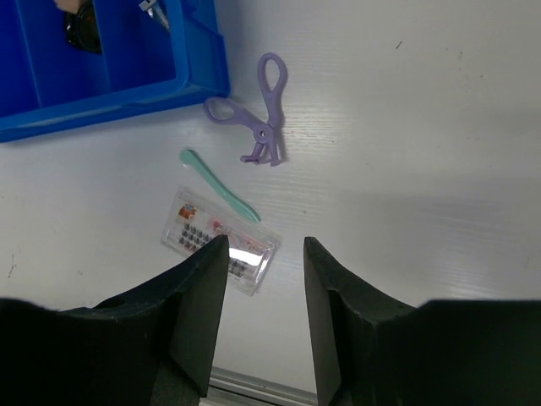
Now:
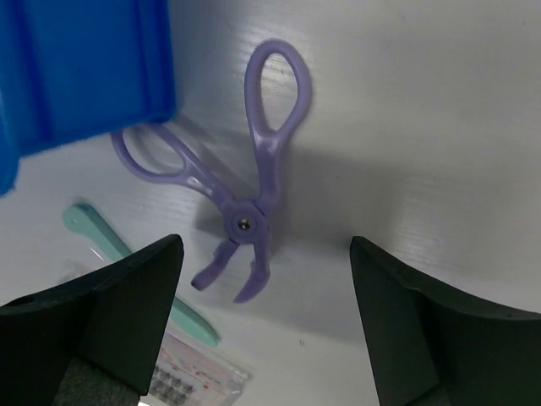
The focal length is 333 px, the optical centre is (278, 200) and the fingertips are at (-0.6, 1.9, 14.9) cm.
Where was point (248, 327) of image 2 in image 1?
[274, 208]
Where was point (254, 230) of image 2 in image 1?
[267, 135]
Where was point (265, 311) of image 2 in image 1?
[282, 194]
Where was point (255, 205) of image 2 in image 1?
[267, 123]
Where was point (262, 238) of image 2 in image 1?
[272, 139]
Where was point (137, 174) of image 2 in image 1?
[214, 121]
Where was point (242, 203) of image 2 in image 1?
[260, 123]
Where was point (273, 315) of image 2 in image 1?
[287, 196]
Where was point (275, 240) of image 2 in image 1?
[281, 147]
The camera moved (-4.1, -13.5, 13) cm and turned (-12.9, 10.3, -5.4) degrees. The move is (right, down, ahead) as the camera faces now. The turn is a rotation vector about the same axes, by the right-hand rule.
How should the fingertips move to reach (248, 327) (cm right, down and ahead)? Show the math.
Match in image 1: (274, 208)
Lens distortion: small
Corrected for the turn = (274, 208) rotated by (12.9, -10.3, 5.4) degrees = (215, 128)
Shift in y = 128 - 327 = -199 px
Pixels from centre = 128 - 200 = -72 px
Depth = (focal length * move down - pixels from centre * move ahead) / shift = (333 * (-13.5) - (-72) * 13) / (-199) = (-4495.5 - (-936)) / (-199) = -3559.5 / (-199) = 17.9 cm
Right of the camera = (x - centre x) * depth / focal length = (248 - 278) * 17.9 / 333 = -1.6 cm
Down from the camera = (y - centre y) * depth / focal length = (327 - 200) * 17.9 / 333 = 6.8 cm
From the fingertips = (right, down, depth) - fingertips = (-1.6, 6.8, 17.9) - (-0.6, 1.9, 14.9) = (-1.0, 4.9, 3.0) cm
Between the fingers? no
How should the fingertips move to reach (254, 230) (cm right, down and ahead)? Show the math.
Match in image 1: (267, 135)
Lens distortion: small
Corrected for the turn = (267, 135) rotated by (12.9, -10.3, 5.4) degrees = (213, 46)
Shift in y = 46 - 230 = -184 px
Pixels from centre = 46 - 200 = -154 px
Depth = (focal length * move down - pixels from centre * move ahead) / shift = (333 * (-13.5) - (-154) * 13) / (-184) = (-4495.5 - (-2002)) / (-184) = -2493.5 / (-184) = 13.6 cm
Right of the camera = (x - centre x) * depth / focal length = (254 - 278) * 13.6 / 333 = -1.0 cm
Down from the camera = (y - centre y) * depth / focal length = (230 - 200) * 13.6 / 333 = 1.2 cm
From the fingertips = (right, down, depth) - fingertips = (-1.0, 1.2, 13.6) - (-0.6, 1.9, 14.9) = (-0.4, -0.7, -1.3) cm
Between the fingers? maybe
